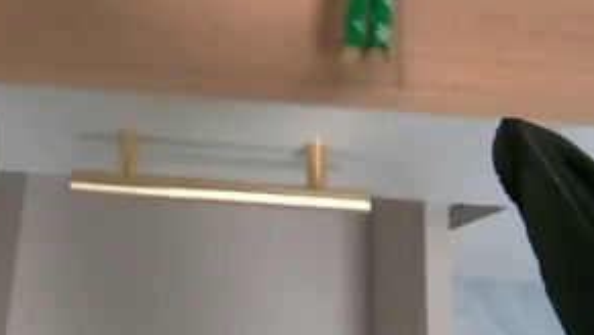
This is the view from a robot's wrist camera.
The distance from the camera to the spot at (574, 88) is 23.9 cm.
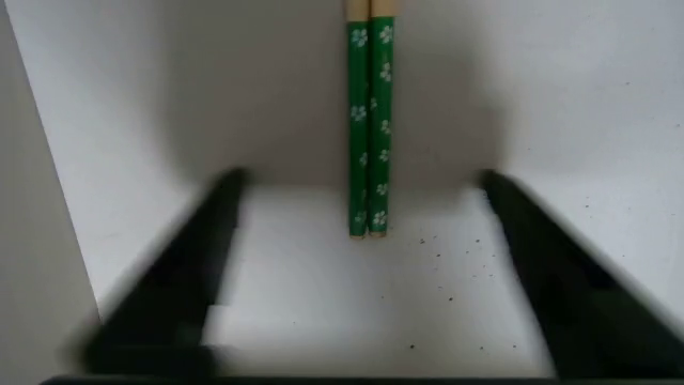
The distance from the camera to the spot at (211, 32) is 11.6 cm.
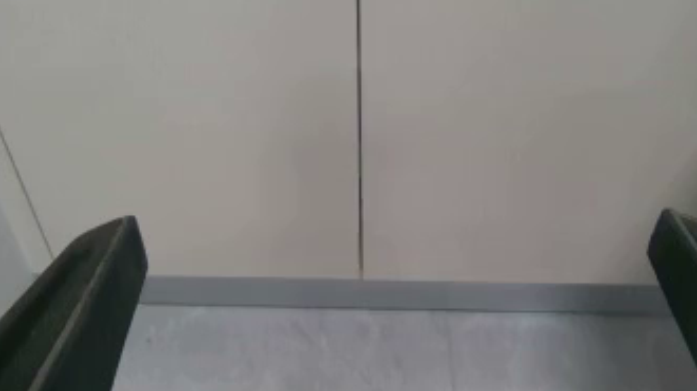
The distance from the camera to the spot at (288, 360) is 85.0 cm.
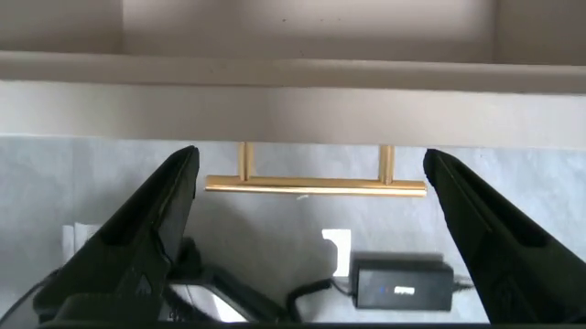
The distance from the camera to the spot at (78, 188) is 60.6 cm.
